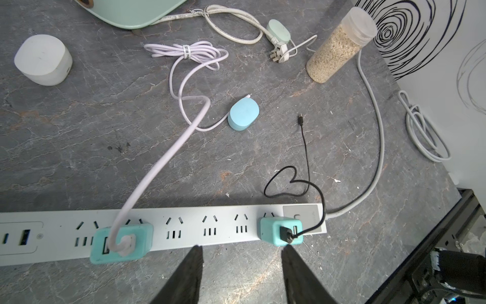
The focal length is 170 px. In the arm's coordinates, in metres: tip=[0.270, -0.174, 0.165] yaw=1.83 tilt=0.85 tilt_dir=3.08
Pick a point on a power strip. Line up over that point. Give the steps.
Power strip: pixel (183, 226)
Spot straight below the gripper: (206, 230)
Error right in the image ≈ -0.028 m
Error up in the image ≈ 0.005 m
Image right, in the arm's axes = (cos(yaw), sin(yaw)) = (cos(1.83), sin(1.83)) = (-0.256, 0.967)
Image up, in the arm's axes = (-sin(yaw), cos(yaw)) = (-0.967, -0.256)
Move = error right * image right + error up * image up = -0.028 * (-0.256, 0.967) + 0.005 * (-0.967, -0.256) = (0.002, -0.028) m
Goal = tip + move = (0.270, -0.174) + (0.002, -0.028) = (0.272, -0.202) m
Distance to move = sqrt(0.002^2 + (-0.028)^2) = 0.028 m
Lined up already (within 0.02 m)? 0.028 >= 0.02, so no
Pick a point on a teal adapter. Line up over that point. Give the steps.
Teal adapter: pixel (144, 240)
Spot straight below the gripper: (206, 230)
Error right in the image ≈ -0.063 m
Error up in the image ≈ -0.004 m
Image right, in the arm's axes = (cos(yaw), sin(yaw)) = (cos(1.83), sin(1.83)) = (-0.256, 0.967)
Image up, in the arm's axes = (-sin(yaw), cos(yaw)) = (-0.967, -0.256)
Move = error right * image right + error up * image up = -0.063 * (-0.256, 0.967) + (-0.004) * (-0.967, -0.256) = (0.020, -0.060) m
Goal = tip + move = (0.270, -0.174) + (0.020, -0.060) = (0.290, -0.234) m
Distance to move = sqrt(0.020^2 + (-0.060)^2) = 0.063 m
Lined up already (within 0.02 m)? 0.063 >= 0.02, so no
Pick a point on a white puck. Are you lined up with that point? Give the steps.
White puck: pixel (43, 61)
Spot straight below the gripper: (206, 230)
Error right in the image ≈ -0.211 m
Error up in the image ≈ 0.185 m
Image right, in the arm's axes = (cos(yaw), sin(yaw)) = (cos(1.83), sin(1.83)) = (-0.256, 0.967)
Image up, in the arm's axes = (-sin(yaw), cos(yaw)) = (-0.967, -0.256)
Move = error right * image right + error up * image up = -0.211 * (-0.256, 0.967) + 0.185 * (-0.967, -0.256) = (-0.125, -0.251) m
Goal = tip + move = (0.270, -0.174) + (-0.125, -0.251) = (0.145, -0.425) m
Distance to move = sqrt((-0.125)^2 + (-0.251)^2) = 0.280 m
Lined up (within 0.02 m)? 0.280 >= 0.02, so no
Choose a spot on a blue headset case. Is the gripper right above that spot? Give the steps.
Blue headset case: pixel (243, 115)
Spot straight below the gripper: (206, 230)
Error right in the image ≈ 0.051 m
Error up in the image ≈ 0.165 m
Image right, in the arm's axes = (cos(yaw), sin(yaw)) = (cos(1.83), sin(1.83)) = (-0.256, 0.967)
Image up, in the arm's axes = (-sin(yaw), cos(yaw)) = (-0.967, -0.256)
Move = error right * image right + error up * image up = 0.051 * (-0.256, 0.967) + 0.165 * (-0.967, -0.256) = (-0.173, 0.007) m
Goal = tip + move = (0.270, -0.174) + (-0.173, 0.007) = (0.097, -0.167) m
Distance to move = sqrt((-0.173)^2 + 0.007^2) = 0.173 m
Lined up (within 0.02 m)? 0.173 >= 0.02, so no
